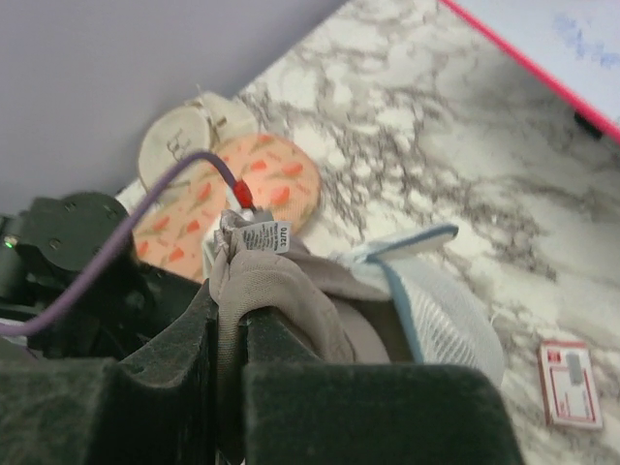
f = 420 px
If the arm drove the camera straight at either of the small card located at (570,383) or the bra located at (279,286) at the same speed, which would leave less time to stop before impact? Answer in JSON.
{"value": "the bra"}
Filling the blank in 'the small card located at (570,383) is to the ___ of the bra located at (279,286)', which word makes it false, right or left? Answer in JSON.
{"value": "left"}
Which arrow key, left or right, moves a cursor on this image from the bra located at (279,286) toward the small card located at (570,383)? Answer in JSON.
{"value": "right"}
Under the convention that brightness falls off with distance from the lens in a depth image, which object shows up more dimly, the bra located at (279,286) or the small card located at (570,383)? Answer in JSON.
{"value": "the small card"}
